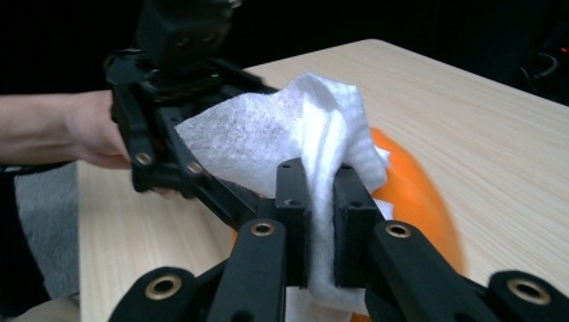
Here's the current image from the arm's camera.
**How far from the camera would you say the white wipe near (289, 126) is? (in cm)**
around 10.8cm

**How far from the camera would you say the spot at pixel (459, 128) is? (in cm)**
around 37.0cm

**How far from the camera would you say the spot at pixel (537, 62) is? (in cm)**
around 147.1cm

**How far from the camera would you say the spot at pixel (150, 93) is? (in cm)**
around 15.5cm

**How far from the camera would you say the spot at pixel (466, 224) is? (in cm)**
around 25.3cm

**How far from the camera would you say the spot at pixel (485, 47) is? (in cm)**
around 139.5cm

